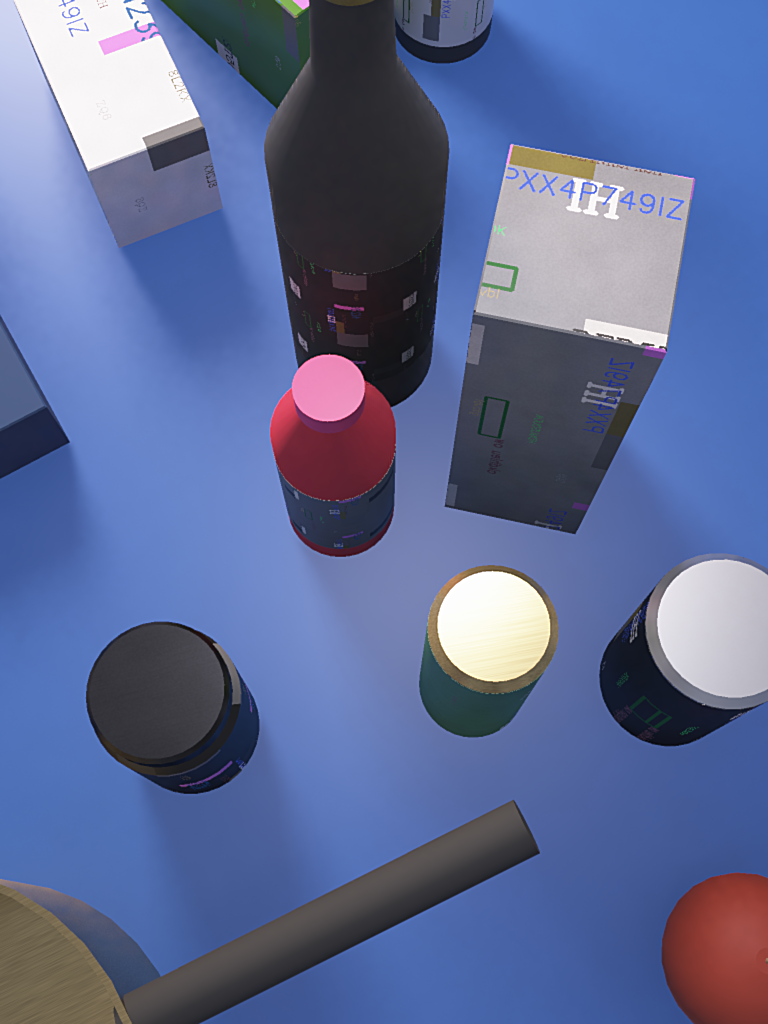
Operator: Looking at this photo, what's the depth of the can at (485, 649)? No need to be exact.
Robot: Estimated at 48 centimetres.
Operator: Estimate the distance between the camera and the jar at (172, 707). No need to be exact.
Robot: 50 centimetres from the camera.
Operator: Compute the norm of the vector from the jar at (172, 707) to pixel (593, 193). No need to be exact.
Robot: They're about 26 centimetres apart.
